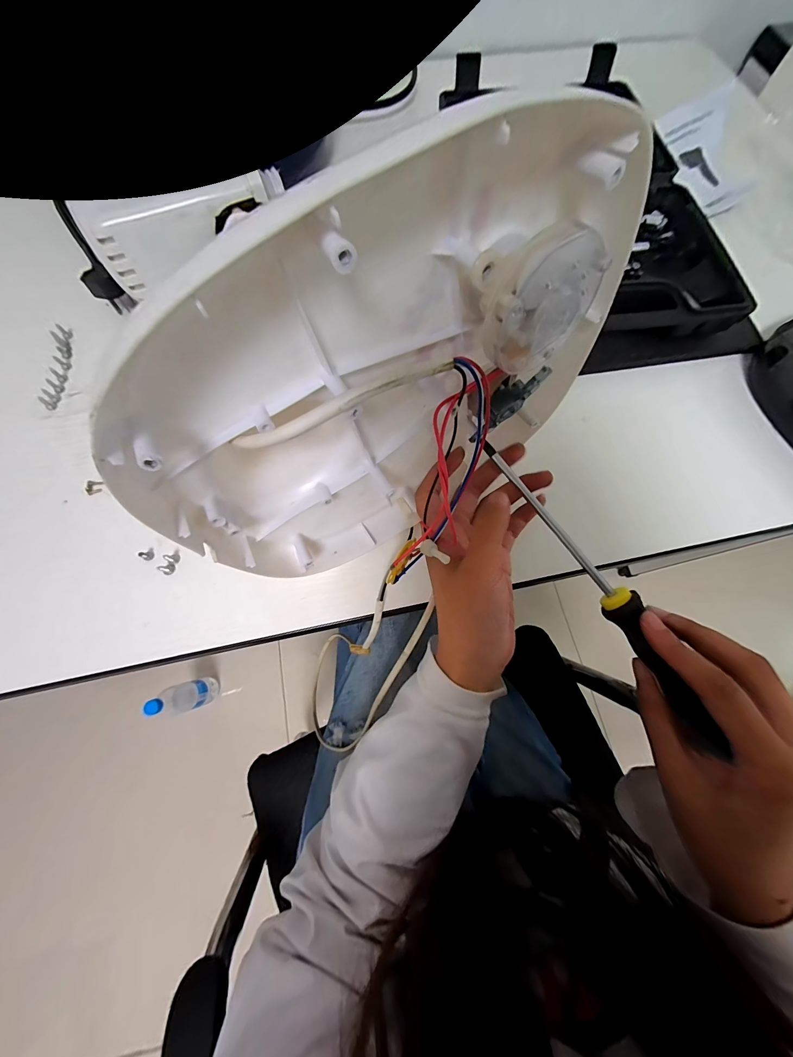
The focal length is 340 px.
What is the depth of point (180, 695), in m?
0.754
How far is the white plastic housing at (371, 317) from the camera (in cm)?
17.5
